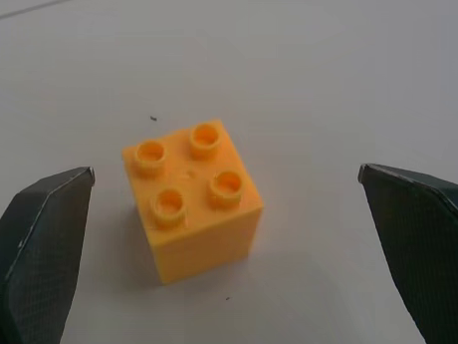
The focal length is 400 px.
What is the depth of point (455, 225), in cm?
6.6
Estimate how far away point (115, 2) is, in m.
0.196
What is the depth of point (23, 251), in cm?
6.1
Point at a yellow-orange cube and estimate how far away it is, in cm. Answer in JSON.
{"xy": [198, 202], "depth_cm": 9.9}
